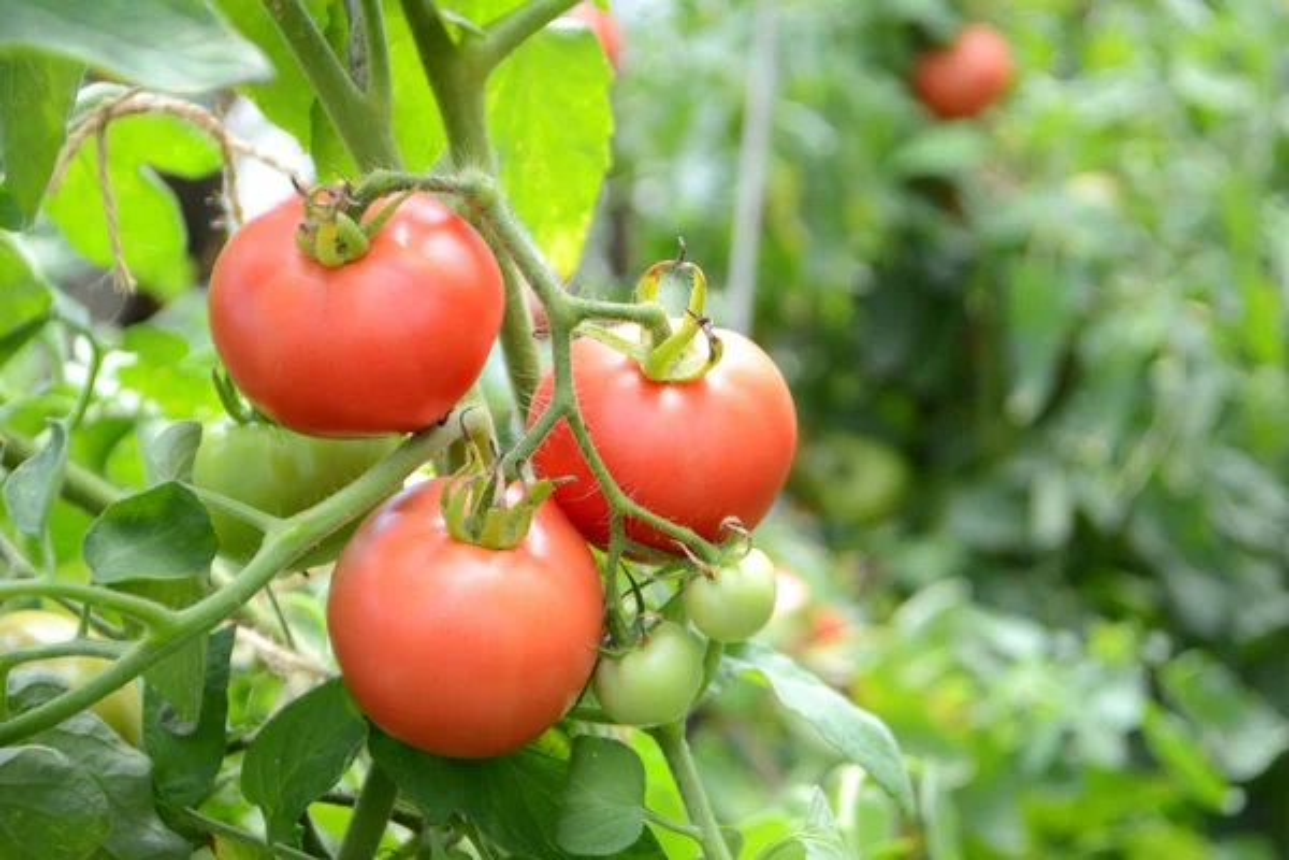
How long does the small green tomato near (652, 678) measure from end to end, in meters? Roughly is fine. Tell me briefly. Answer: Somewhere around 0.03 meters.
Find the distance between the tomato cluster near (471, 547) and the ripe red tomato near (357, 321). (in meters) Roughly is fine. Answer in a sentence. Answer: It's about 0.06 meters.
What distance is the green leaf near (553, 136) from the camera at, in meters? Roughly is fine. Tell me briefly. Answer: Roughly 0.70 meters from the viewpoint.
Straight-line distance, the green unripe tomato near (278, 480) to the small green tomato near (652, 678), in meters? Roughly is fine. Tell me briefly. Answer: Approximately 0.12 meters.
Does the ripe red tomato near (357, 321) fit in 0.03 meters of space side to side? True or false? Answer: false
Tell me the width of the tomato cluster near (471, 547) in the real world. (in meters) Roughly is fine. Tell me briefly. Answer: Roughly 0.15 meters.
